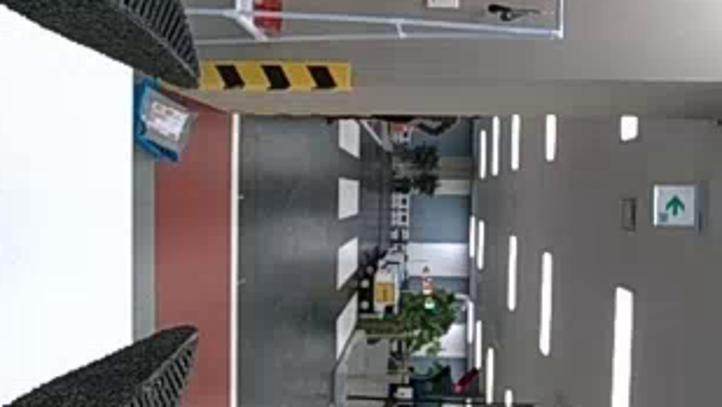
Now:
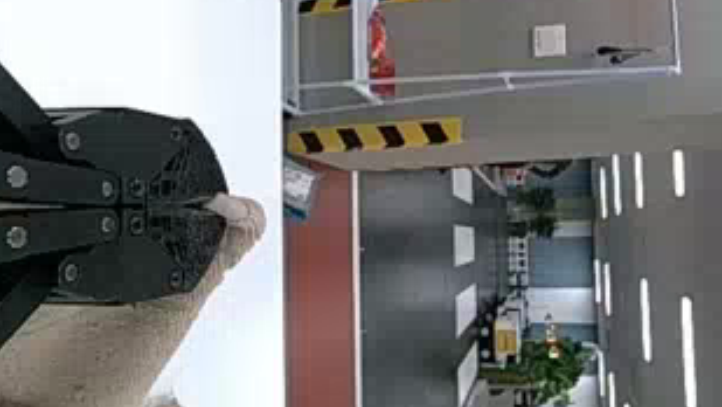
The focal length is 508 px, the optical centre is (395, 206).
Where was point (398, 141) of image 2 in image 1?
[283, 83]
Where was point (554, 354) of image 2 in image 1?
[429, 304]
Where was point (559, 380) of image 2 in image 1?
[432, 328]
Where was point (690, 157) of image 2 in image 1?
[561, 124]
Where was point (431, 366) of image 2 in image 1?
[310, 317]
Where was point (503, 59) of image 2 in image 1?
[396, 6]
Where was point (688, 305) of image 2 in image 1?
[548, 259]
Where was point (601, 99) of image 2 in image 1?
[489, 57]
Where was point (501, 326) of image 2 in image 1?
[381, 278]
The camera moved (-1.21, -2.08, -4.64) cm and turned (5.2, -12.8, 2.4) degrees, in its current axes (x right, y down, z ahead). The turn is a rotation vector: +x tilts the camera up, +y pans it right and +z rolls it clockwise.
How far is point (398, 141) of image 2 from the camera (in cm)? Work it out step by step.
Match in image 1: (283, 83)
Lens distortion: small
With the camera's turn undone = (283, 83) rotated by (-5.2, 12.8, -2.4) degrees = (395, 136)
Shift in y = 136 - 141 = -5 px, too small to triangulate
Estimated depth: about 218.3 cm
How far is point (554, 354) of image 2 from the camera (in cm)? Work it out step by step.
Match in image 1: (429, 304)
Lens distortion: small
With the camera's turn undone = (429, 304) rotated by (-5.2, 12.8, -2.4) degrees = (554, 354)
Shift in x = 554 - 554 = 0 px, too small to triangulate
Estimated depth: about 867.4 cm
